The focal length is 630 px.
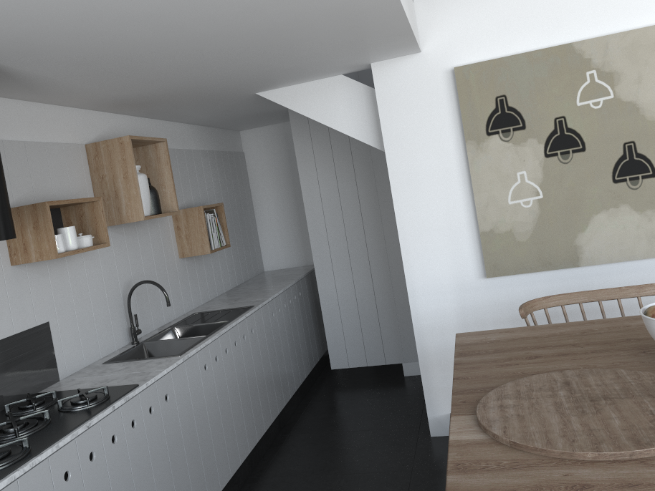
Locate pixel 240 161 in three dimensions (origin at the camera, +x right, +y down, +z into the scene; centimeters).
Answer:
(-84, -81, 600)

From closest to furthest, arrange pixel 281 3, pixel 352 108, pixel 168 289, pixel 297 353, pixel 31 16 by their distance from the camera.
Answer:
pixel 31 16, pixel 281 3, pixel 352 108, pixel 168 289, pixel 297 353

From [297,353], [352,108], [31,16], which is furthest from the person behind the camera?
[297,353]

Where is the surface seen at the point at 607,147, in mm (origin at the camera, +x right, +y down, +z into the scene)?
(1505, -530, 3482)

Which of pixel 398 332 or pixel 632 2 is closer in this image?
pixel 632 2

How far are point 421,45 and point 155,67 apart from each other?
160 cm

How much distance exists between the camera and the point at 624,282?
3609 millimetres

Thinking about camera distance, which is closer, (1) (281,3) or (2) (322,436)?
(1) (281,3)

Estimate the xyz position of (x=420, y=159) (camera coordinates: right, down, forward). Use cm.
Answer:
(55, -51, 375)

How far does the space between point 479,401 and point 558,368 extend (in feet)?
1.15

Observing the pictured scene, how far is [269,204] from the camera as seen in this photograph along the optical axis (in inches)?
242

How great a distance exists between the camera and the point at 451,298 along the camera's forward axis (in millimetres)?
3819

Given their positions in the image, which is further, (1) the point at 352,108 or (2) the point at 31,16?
(1) the point at 352,108

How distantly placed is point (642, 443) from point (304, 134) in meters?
3.95

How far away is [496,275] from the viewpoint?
369cm

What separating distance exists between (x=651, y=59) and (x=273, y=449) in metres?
3.15

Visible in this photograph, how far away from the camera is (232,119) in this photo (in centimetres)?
514

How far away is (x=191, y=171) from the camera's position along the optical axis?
489cm

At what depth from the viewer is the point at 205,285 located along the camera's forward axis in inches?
191

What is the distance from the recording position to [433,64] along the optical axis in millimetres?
3669

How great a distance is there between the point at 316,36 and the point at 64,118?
152 cm

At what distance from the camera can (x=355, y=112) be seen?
13.0ft

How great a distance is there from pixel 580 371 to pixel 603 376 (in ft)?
0.26
